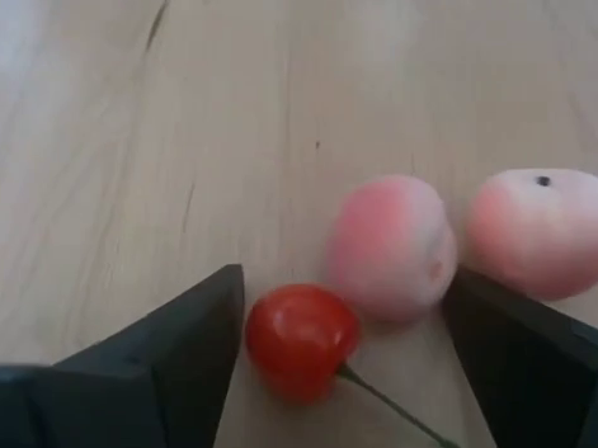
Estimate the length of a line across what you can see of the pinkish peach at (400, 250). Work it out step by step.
Physical span ~ 2.9 cm
Endpoints: (334, 220), (453, 275)
Span in pixels = sqrt((453 - 334)**2 + (275 - 220)**2) = 131 px
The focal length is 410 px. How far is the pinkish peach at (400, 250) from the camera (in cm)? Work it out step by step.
Depth = focal length * physical span / span in pixels = 410 * 2.9 / 131 = 9.1 cm
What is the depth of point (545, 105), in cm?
12.7
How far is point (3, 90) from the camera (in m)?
0.134
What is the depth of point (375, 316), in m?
0.096
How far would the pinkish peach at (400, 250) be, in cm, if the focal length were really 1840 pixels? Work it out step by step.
Depth = focal length * physical span / span in pixels = 1840 * 2.9 / 131 = 40.7 cm
